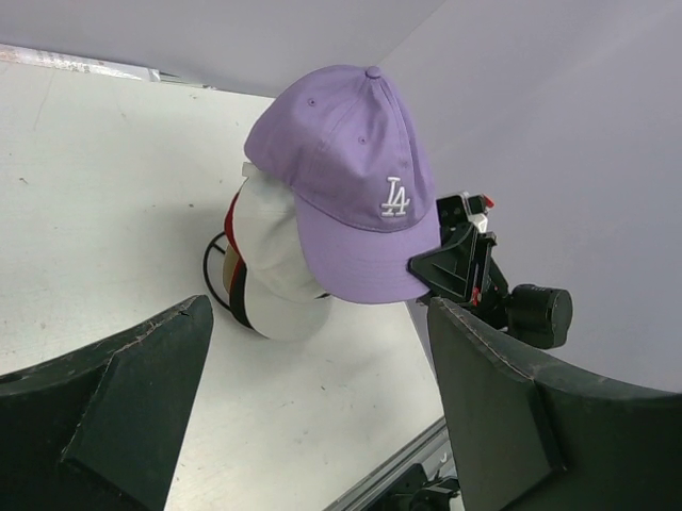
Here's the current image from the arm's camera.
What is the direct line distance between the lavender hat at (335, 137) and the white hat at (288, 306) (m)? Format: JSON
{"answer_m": 0.25}
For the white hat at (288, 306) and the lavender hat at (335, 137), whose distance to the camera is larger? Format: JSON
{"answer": "white hat"}
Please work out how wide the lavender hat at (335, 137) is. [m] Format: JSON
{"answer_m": 0.15}
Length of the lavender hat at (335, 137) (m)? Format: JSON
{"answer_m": 0.24}
